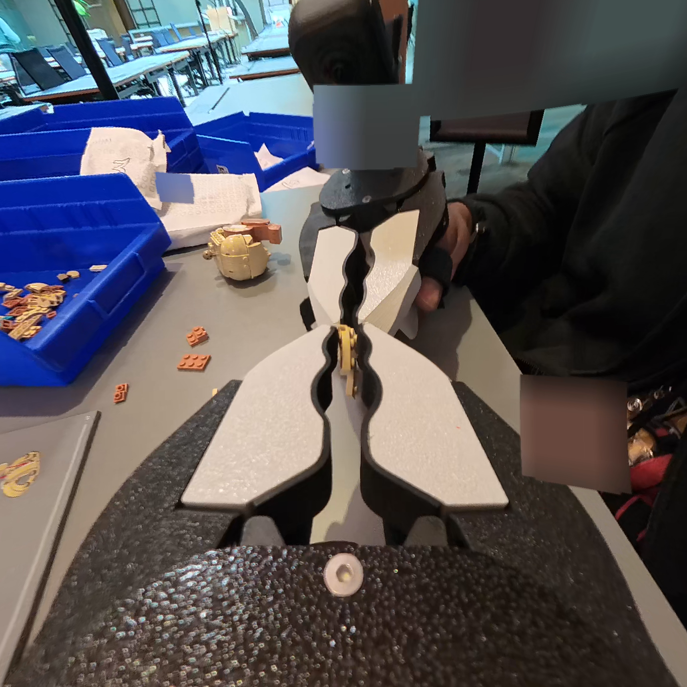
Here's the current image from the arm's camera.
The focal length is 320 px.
Which one's further back, the rounded tan sub-assembly located at (239, 254) or the blue bin located at (101, 303)? -> The rounded tan sub-assembly
I want the one farther from the camera, the grey bench located at (234, 324) or the point at (294, 72). -> The point at (294, 72)
Which of the two, the point at (266, 15) or the point at (596, 209), is further from the camera? -> The point at (266, 15)
At what distance from the camera does the point at (144, 49) appear? -> 491.9 centimeters
Check which of the point at (647, 207) and the point at (366, 470) is farther from the camera. -> The point at (647, 207)
What's the range from the camera to the point at (125, 518)? -> 6.0 centimeters
